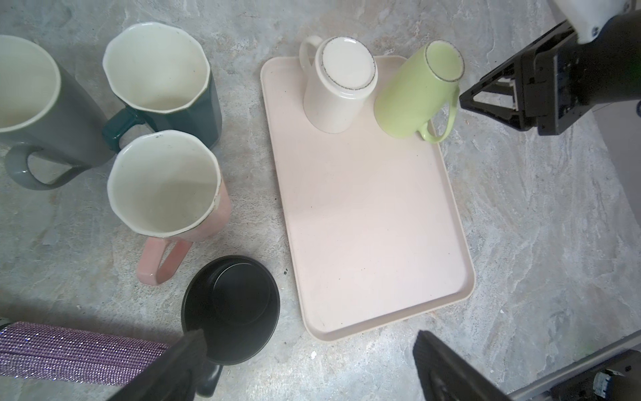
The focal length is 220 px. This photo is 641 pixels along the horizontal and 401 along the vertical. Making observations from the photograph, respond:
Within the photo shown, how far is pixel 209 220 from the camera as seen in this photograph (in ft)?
0.628

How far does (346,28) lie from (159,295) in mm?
476

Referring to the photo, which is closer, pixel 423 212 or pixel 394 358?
pixel 394 358

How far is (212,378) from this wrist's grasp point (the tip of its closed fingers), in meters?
0.204

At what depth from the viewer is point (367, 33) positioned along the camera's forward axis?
0.398 meters

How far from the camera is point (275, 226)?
30.3 cm

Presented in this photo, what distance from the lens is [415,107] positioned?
30.8 centimetres

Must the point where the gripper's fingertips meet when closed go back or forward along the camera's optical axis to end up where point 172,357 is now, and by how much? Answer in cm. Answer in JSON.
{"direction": "back", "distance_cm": 1.7}

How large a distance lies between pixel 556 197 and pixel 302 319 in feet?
1.679

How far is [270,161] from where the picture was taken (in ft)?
1.045

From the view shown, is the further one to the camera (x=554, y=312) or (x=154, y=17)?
(x=554, y=312)

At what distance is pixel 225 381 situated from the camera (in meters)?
0.261

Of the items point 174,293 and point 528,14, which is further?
point 528,14

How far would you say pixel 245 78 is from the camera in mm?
334

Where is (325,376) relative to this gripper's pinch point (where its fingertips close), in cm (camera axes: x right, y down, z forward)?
(2.1, 14.1, 18.9)

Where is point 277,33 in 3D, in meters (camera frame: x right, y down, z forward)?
(-0.052, -0.270, 0.360)

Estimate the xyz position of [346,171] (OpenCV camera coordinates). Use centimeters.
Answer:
(5.5, -5.9, 33.7)

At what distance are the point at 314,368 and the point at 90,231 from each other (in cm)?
30.9

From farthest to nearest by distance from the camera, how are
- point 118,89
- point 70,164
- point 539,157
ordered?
point 539,157, point 70,164, point 118,89

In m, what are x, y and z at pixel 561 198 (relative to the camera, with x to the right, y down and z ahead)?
(0.473, -0.028, 0.419)

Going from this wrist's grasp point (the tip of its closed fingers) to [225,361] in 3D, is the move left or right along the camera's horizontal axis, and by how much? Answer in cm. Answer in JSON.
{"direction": "left", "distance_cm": 6.7}

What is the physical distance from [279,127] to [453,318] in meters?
0.369

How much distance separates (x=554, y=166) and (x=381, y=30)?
41.0 centimetres

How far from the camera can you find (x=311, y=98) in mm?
306

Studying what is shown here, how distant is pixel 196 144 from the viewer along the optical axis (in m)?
0.189

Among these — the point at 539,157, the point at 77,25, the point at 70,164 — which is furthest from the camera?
the point at 539,157

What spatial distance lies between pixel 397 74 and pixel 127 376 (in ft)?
1.484
